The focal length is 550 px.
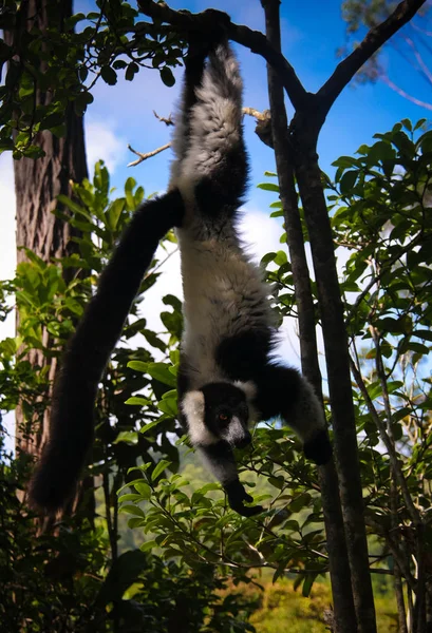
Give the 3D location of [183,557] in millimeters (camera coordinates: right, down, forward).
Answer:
(-140, 1028, 2359)

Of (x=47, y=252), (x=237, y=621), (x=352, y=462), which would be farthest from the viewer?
(x=47, y=252)

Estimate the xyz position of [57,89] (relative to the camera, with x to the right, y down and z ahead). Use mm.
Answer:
(-555, -798, 1940)

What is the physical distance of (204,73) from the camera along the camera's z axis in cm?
224

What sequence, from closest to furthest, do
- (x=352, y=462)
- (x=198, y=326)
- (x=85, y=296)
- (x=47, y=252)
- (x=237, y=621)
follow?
(x=352, y=462), (x=198, y=326), (x=237, y=621), (x=85, y=296), (x=47, y=252)

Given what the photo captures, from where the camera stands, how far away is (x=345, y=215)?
2.43 m

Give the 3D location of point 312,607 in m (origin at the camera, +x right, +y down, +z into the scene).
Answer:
(0.61, 1.85, 3.52)

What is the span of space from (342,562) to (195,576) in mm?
1634

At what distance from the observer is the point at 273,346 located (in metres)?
2.13

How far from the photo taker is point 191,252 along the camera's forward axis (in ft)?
6.93

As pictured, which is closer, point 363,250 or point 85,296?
point 363,250

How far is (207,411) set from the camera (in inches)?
78.0

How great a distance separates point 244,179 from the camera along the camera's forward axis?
2189 mm

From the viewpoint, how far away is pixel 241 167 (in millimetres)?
2168

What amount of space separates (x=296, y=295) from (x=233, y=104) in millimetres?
839

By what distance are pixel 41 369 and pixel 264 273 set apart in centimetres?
205

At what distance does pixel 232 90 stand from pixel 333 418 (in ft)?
4.37

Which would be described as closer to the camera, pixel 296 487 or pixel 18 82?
pixel 18 82

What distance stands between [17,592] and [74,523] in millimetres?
522

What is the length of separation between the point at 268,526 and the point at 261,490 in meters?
1.18

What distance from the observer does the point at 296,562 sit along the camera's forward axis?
2914 millimetres

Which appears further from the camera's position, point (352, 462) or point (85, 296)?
point (85, 296)

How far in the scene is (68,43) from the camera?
185 cm
